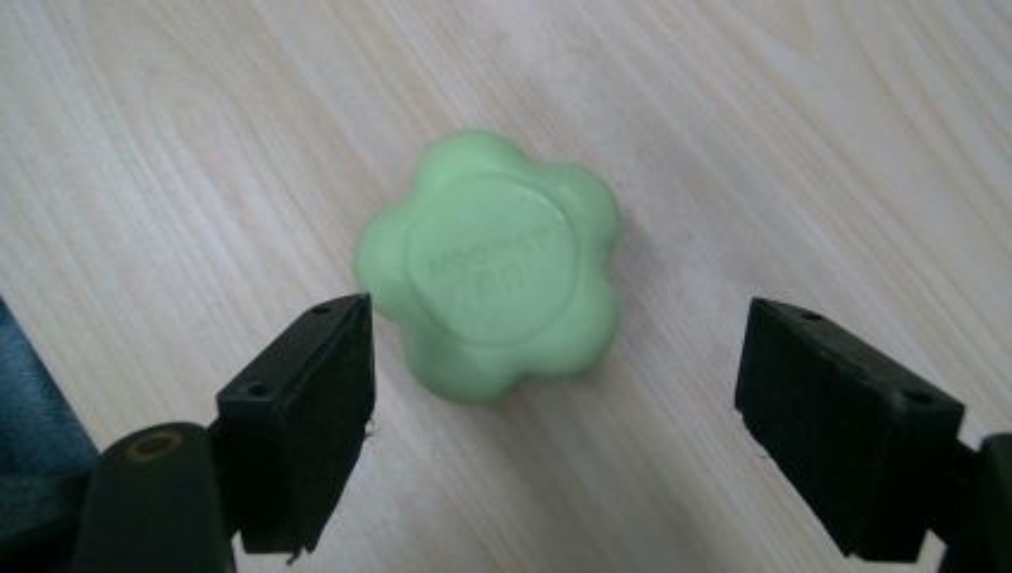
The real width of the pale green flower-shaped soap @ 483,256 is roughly 5.7 cm.
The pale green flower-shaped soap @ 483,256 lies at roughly 11.5 cm from the camera.
